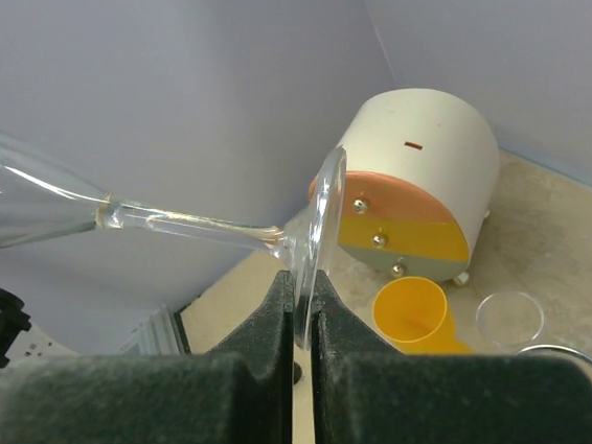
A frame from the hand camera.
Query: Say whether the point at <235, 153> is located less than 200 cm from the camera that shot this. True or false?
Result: True
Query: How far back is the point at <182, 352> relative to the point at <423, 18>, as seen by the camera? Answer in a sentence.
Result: The point at <182, 352> is 12.9 cm farther back.
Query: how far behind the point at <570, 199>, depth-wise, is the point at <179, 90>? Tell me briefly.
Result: Something like 13.5 cm.
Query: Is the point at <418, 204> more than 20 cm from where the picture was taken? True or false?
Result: True
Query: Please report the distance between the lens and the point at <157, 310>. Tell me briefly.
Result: 94.6 cm from the camera.
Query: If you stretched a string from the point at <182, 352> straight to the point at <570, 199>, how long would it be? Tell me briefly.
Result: Straight line: 75.4 cm.
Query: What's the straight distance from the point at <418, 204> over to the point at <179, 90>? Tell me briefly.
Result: About 49.2 cm, straight-line.
